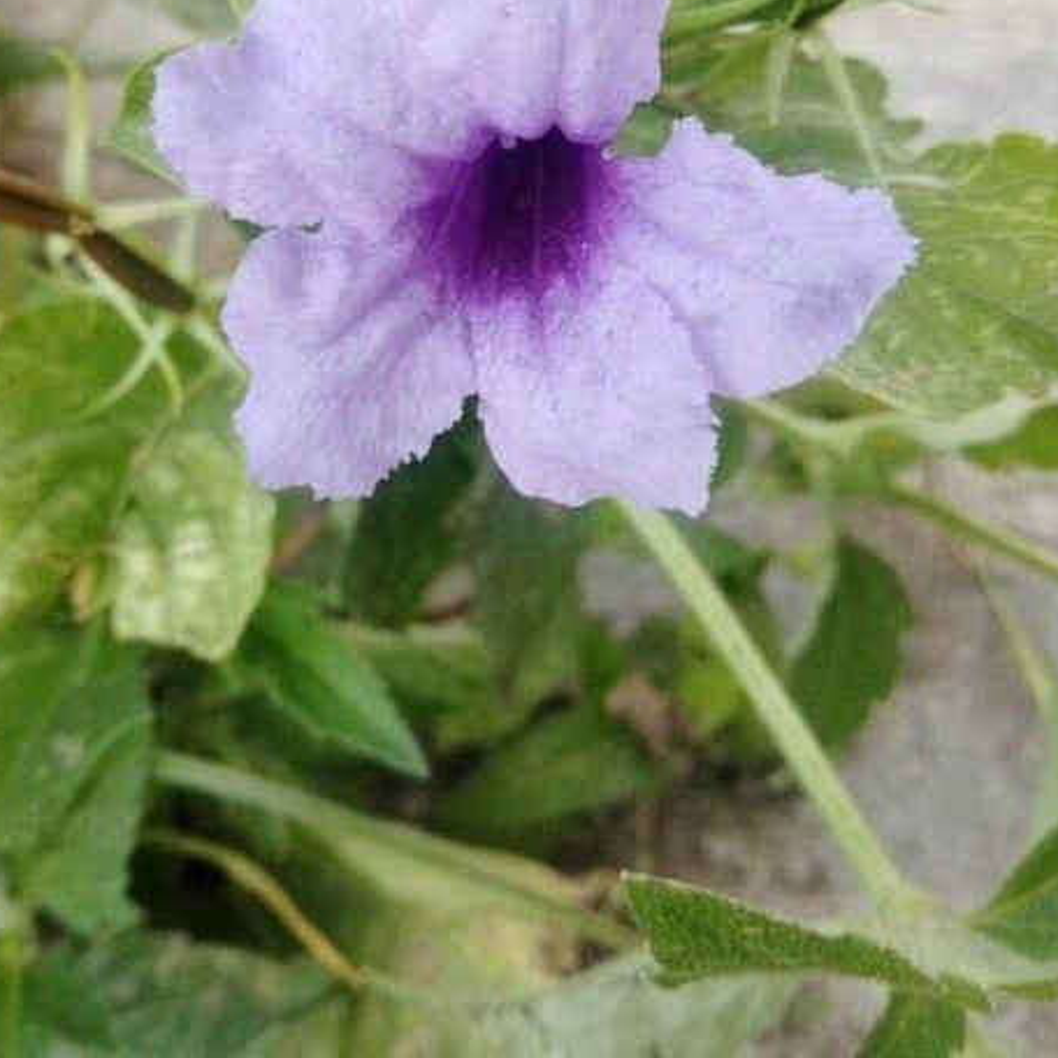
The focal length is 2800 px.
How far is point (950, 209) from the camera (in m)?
0.195
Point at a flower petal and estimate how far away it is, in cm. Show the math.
Pixel: (757, 258)
Opposite edges: (613, 165), (864, 319)
Apparent size = sqrt((864 - 613)**2 + (319 - 165)**2) = 294 px
Real size ~ 1.8 cm
Depth = focal length * real size / apparent size = 2800 * 1.8 / 294 = 17.1 cm
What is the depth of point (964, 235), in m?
0.194
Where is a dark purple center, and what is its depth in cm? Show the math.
Pixel: (518, 214)
Opposite edges: (439, 267), (604, 158)
Apparent size = sqrt((604 - 439)**2 + (267 - 158)**2) = 198 px
Real size ~ 1.3 cm
Depth = focal length * real size / apparent size = 2800 * 1.3 / 198 = 18.4 cm
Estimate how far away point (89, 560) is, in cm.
22.7
